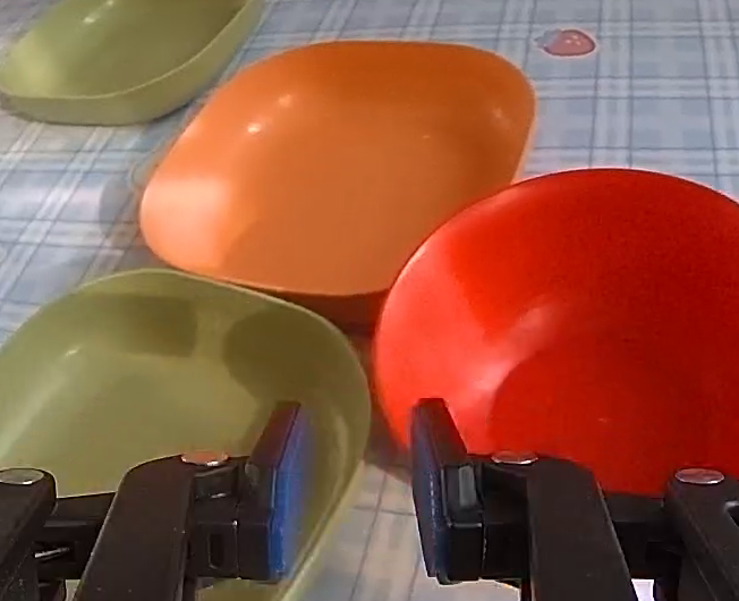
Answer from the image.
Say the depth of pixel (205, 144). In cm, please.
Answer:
36.6 centimetres
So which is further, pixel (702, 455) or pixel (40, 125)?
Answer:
pixel (40, 125)
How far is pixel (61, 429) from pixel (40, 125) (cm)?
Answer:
23.1 centimetres
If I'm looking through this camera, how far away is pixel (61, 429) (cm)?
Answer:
30.3 centimetres
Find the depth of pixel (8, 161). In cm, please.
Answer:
44.1 centimetres
